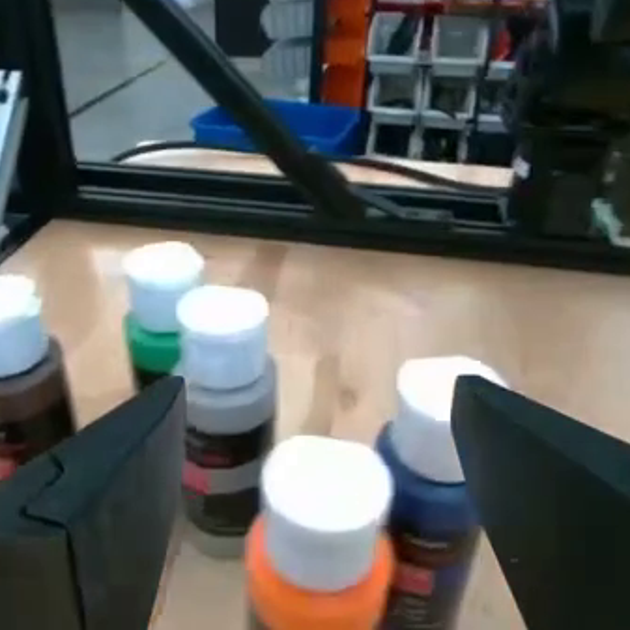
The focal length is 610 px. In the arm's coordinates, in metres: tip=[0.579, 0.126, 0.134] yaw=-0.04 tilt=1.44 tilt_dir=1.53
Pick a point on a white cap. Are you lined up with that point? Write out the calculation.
White cap: at (324, 477)
Going straight down, the gripper lands at: (312, 504)
Error right in the image ~ 0.003 m
Error up in the image ~ 0.007 m
Image right, in the arm's axes = (cos(yaw), sin(yaw)) = (cos(-0.04), sin(-0.04)) = (0.999, -0.040)
Image up, in the arm's axes = (-sin(yaw), cos(yaw)) = (0.040, 0.999)
Move = error right * image right + error up * image up = 0.003 * (0.999, -0.040) + 0.007 * (0.040, 0.999) = (0.003, 0.007) m
Target = tip + move = (0.579, 0.126) + (0.003, 0.007) = (0.582, 0.133) m
Distance to move = sqrt(0.003**2 + 0.007**2) = 0.008 m
Lined up (within 0.02 m)? 0.008 < 0.02, so yes
